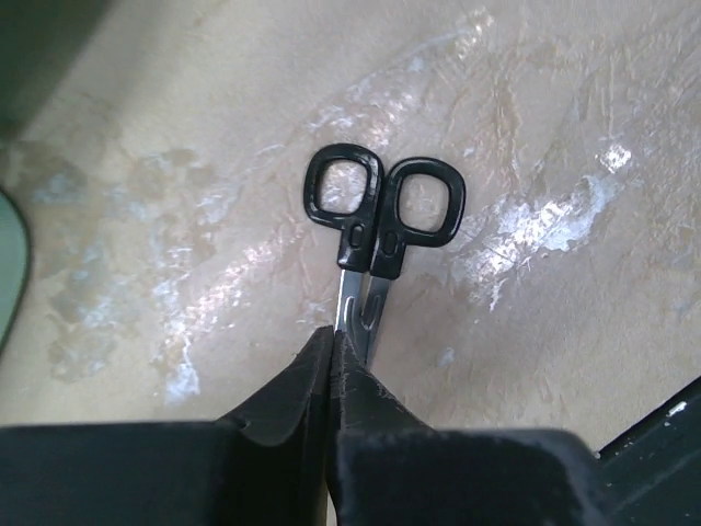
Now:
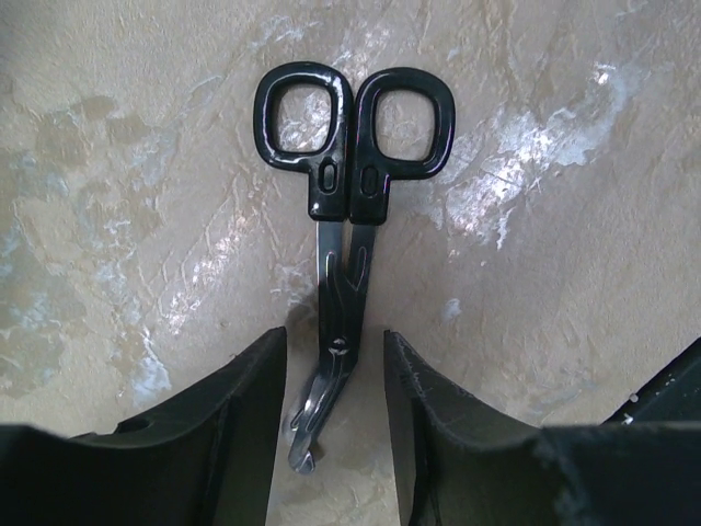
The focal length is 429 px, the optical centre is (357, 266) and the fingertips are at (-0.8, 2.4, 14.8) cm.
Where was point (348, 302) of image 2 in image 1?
[361, 340]
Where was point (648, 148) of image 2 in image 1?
[620, 244]
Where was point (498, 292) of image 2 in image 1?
[487, 347]
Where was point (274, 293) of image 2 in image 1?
[299, 323]
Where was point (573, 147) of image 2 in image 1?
[559, 236]
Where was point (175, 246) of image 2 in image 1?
[224, 273]
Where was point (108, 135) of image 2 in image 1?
[186, 179]
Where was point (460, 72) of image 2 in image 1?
[473, 166]
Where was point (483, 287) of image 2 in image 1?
[474, 341]
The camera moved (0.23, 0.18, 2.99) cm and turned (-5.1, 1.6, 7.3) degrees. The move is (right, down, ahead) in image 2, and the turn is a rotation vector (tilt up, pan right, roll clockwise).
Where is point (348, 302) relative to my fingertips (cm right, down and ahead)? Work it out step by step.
Same point in image 1: (361, 340)
Lens distortion: small
Corrected for the turn = (361, 340) rotated by (5.1, -1.6, -7.3) degrees = (356, 301)
Shift in x = 356 − 348 = 8 px, too small to triangulate
Estimated depth ≈ 14.7 cm
Right of the camera = (x − centre x) × depth / focal length = (348 − 357) × 14.7 / 429 = -0.3 cm
Down from the camera = (y − centre y) × depth / focal length = (302 − 266) × 14.7 / 429 = 1.2 cm
From the fingertips = (right, down, depth) − fingertips = (-0.3, 1.2, 14.7) − (-0.8, 2.4, 14.8) = (0.5, -1.2, -0.1) cm
Is that point where the fingertips would close? maybe
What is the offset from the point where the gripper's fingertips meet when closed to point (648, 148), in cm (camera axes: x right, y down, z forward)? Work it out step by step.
Same point in image 1: (620, 244)
Lens distortion: small
Corrected for the turn = (620, 244) rotated by (5.1, -1.6, -7.3) degrees = (600, 174)
Shift in x = 600 − 648 = -48 px
Pixels from centre = 600 − 357 = 243 px
Depth = (focal length × move right − pixels from centre × move ahead) / shift = (429 × 0.23 − 243 × 2.99) / (-48) = (98.67 − 726.57) / (-48) = -627.9 / (-48) = 13.1 cm
Right of the camera = (x − centre x) × depth / focal length = (648 − 357) × 13.1 / 429 = 8.9 cm
Down from the camera = (y − centre y) × depth / focal length = (148 − 266) × 13.1 / 429 = -3.6 cm
From the fingertips = (right, down, depth) − fingertips = (8.9, -3.6, 13.1) − (-0.8, 2.4, 14.8) = (9.7, -6.0, -1.7) cm
Is that point where the fingertips would close? no
